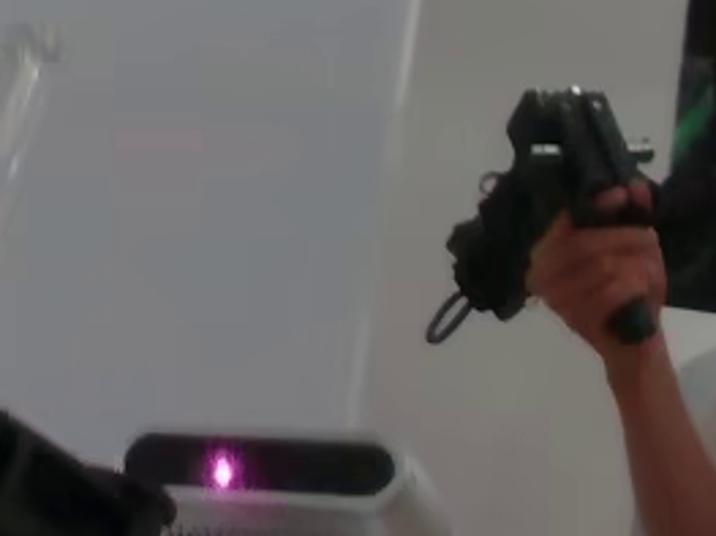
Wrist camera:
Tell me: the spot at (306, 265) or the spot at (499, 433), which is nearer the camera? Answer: the spot at (306, 265)
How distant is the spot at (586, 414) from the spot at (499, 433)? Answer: 10.3 centimetres
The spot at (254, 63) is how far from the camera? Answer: 92.5 centimetres
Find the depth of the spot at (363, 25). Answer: 93.7 centimetres
